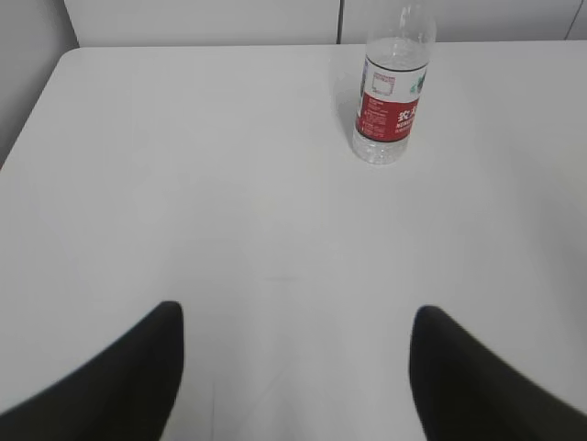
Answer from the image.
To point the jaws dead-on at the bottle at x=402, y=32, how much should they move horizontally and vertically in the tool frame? Right by 9.3 cm / up by 7.4 cm.
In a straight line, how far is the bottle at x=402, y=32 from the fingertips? Approximately 36.1 cm.
